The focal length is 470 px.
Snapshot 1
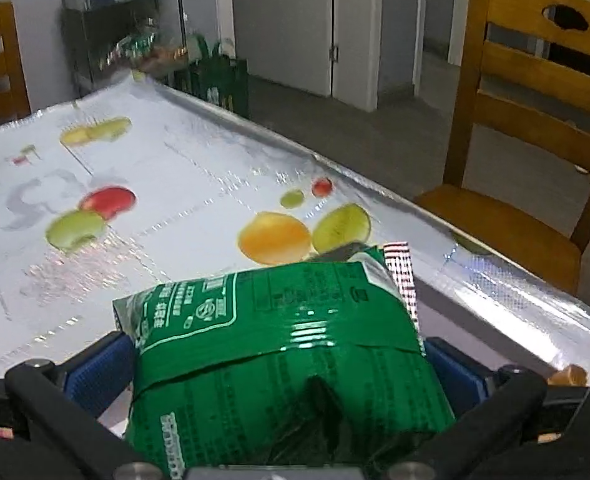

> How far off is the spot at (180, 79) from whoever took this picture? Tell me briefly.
The depth of the spot at (180, 79) is 143.7 cm.
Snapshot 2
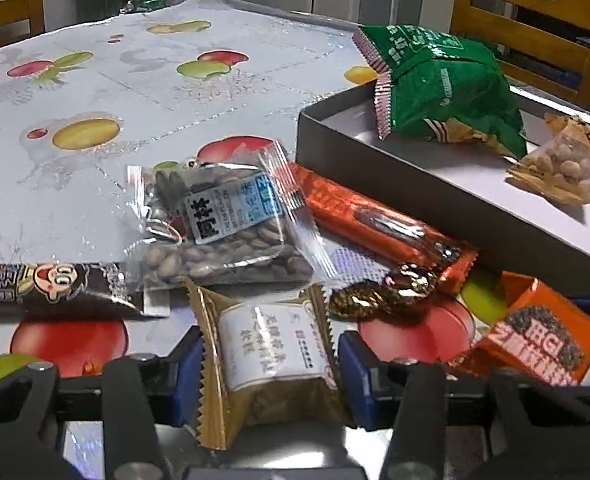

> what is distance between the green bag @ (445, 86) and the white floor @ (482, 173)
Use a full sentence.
The actual distance between the green bag @ (445, 86) and the white floor @ (482, 173) is close to 6.8 cm.
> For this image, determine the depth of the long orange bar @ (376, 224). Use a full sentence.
From where the picture was taken, the long orange bar @ (376, 224) is about 23.6 cm away.
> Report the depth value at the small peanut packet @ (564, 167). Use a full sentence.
The small peanut packet @ (564, 167) has a depth from the camera of 27.7 cm.
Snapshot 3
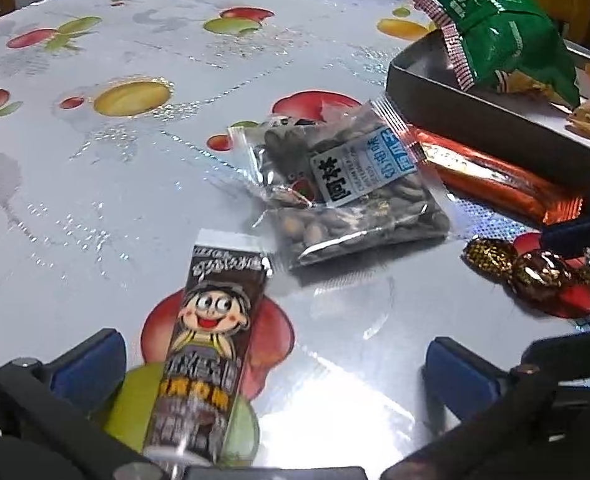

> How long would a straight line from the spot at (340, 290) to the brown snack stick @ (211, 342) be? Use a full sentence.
Going straight from the spot at (340, 290) to the brown snack stick @ (211, 342) covers 6.1 cm.
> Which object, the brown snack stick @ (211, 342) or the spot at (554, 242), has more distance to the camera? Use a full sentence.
Of the two, the brown snack stick @ (211, 342) and the spot at (554, 242), the farther is the spot at (554, 242).
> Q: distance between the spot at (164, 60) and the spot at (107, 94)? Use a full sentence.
The real-world distance between the spot at (164, 60) and the spot at (107, 94) is approximately 6.5 cm.
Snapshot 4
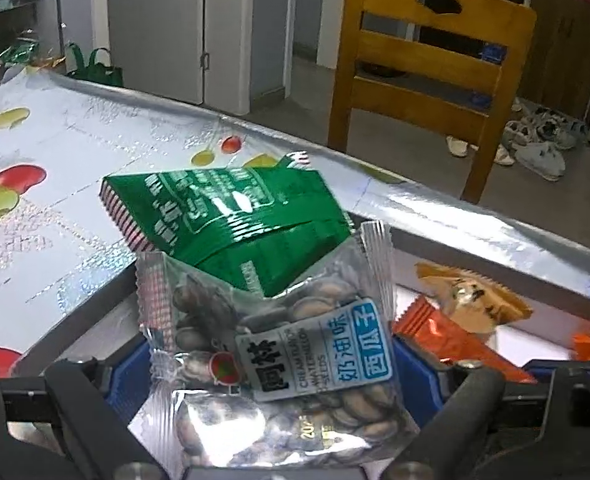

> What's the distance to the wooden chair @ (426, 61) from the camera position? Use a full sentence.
The distance between the camera and the wooden chair @ (426, 61) comes out to 93.6 cm.
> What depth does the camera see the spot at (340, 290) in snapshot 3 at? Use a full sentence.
The camera sees the spot at (340, 290) in snapshot 3 at a depth of 18.4 cm.
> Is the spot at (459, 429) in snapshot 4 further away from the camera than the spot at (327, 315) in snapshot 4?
no
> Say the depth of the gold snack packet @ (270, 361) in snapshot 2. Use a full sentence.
Measured from the camera, the gold snack packet @ (270, 361) in snapshot 2 is 14.2 cm away.
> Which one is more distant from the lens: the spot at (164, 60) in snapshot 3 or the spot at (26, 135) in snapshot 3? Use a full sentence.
Given the spot at (164, 60) in snapshot 3 and the spot at (26, 135) in snapshot 3, the farther one from the lens is the spot at (164, 60) in snapshot 3.
